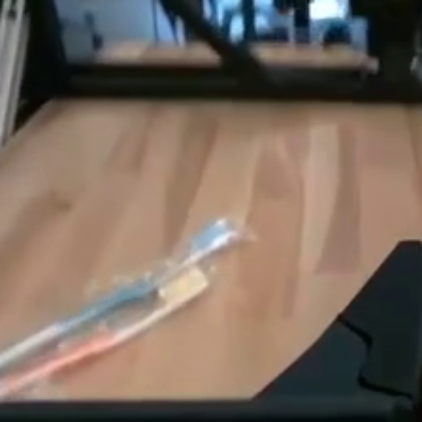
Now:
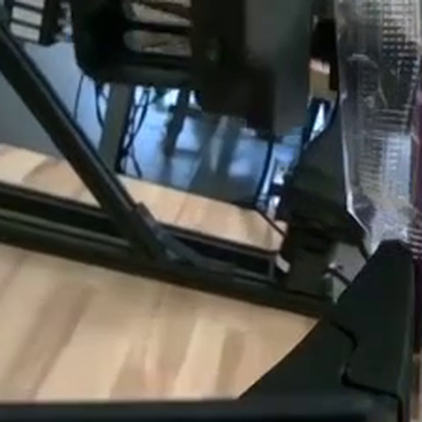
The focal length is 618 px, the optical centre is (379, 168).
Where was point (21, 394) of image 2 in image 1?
[190, 182]
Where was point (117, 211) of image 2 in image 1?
[221, 48]
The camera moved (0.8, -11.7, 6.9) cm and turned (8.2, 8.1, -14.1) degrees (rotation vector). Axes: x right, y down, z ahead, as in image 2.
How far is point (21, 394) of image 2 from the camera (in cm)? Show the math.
Match in image 1: (190, 182)
Lens distortion: too large to triangulate
Estimated depth ≈ 40.9 cm
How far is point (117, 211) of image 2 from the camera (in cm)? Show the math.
Match in image 1: (221, 48)
Lens distortion: small
Corrected for the turn = (221, 48) rotated by (-8.2, -8.1, 14.1) degrees = (154, 88)
Shift in y = 88 − 211 = -123 px
Pixels from centre = 88 − 168 = -80 px
Depth = (focal length × move down − pixels from centre × move ahead) ÷ shift = (618 × (-11.7) − (-80) × 6.9) ÷ (-123) = (-7230.6 − (-552)) ÷ (-123) = -6678.6 ÷ (-123) = 54.3 cm
